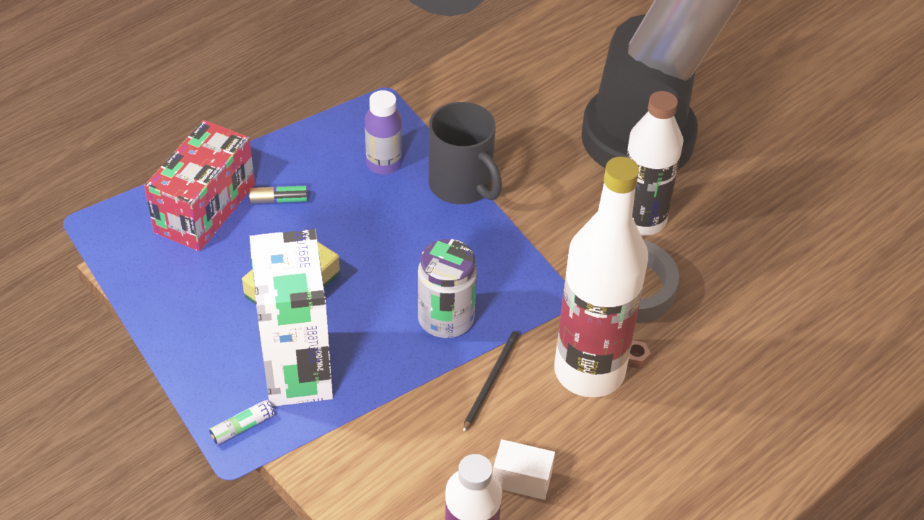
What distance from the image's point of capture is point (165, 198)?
1.530 metres

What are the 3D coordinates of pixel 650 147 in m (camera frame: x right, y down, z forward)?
(0.204, -0.121, 1.512)

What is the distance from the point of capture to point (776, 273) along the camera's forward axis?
1579mm

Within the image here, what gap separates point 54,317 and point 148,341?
3.240ft

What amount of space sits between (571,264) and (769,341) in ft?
0.983

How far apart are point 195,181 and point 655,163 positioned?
0.502 m

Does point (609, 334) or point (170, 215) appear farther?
point (170, 215)

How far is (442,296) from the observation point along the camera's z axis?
1.445m

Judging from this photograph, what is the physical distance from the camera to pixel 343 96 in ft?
9.156

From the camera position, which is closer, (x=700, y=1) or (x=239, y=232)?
(x=700, y=1)

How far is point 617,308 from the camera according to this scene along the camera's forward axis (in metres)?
1.352

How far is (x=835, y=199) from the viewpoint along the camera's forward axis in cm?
165.7

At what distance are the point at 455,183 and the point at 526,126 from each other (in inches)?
6.45

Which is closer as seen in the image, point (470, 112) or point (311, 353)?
point (311, 353)

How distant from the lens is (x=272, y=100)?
9.115 feet

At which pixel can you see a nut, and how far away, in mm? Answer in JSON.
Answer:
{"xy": [641, 350], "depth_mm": 1495}

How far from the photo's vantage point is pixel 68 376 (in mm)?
2328

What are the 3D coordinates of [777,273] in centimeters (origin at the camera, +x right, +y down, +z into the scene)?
(35.6, 1.5, 157.9)

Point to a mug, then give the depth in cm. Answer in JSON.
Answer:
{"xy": [460, 164], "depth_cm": 158.3}
